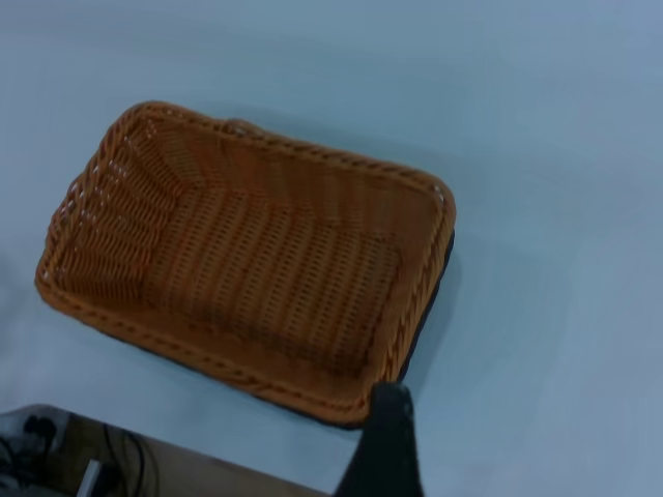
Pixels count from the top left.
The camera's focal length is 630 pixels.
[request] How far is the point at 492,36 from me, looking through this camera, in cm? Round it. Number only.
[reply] 67
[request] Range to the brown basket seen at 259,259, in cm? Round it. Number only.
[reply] 59
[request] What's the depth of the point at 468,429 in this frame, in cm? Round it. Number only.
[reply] 54
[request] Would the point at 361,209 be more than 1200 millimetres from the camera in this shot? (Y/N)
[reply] N
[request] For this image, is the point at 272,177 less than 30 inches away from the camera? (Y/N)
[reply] Y
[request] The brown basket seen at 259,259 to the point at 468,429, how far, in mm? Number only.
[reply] 241
